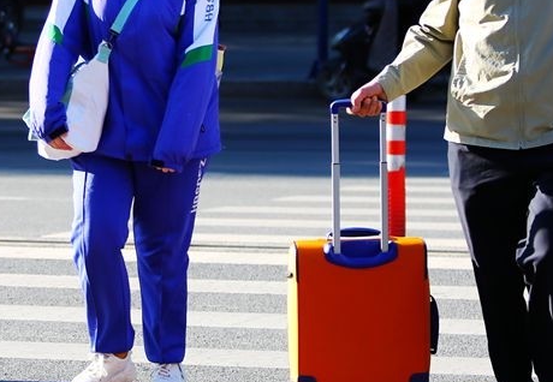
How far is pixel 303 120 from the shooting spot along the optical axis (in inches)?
770

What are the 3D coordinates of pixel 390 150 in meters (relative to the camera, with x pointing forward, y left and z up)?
(10.55, -0.60, 0.21)

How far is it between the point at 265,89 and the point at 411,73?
15.6m

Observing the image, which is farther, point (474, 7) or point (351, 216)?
point (351, 216)

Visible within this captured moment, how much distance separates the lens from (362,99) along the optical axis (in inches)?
247

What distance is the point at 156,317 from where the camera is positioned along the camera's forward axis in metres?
6.96

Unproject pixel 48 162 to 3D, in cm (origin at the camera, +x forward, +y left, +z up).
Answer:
(1557, 176, 22)

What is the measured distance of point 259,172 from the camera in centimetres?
1468

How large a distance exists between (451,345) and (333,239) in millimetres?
1810

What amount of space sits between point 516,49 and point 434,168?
865 centimetres

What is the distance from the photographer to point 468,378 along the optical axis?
7.34 m

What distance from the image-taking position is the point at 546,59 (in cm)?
618

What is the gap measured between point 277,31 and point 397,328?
82.1 feet

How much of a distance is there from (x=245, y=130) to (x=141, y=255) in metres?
11.7

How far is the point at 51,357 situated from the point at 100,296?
3.58 ft

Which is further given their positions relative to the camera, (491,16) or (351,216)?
(351,216)

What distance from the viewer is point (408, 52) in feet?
21.3

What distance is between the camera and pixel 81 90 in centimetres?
668

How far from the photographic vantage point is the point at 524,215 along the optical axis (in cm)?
642

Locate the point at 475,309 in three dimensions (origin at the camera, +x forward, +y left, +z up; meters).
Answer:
(8.84, -0.88, -0.52)
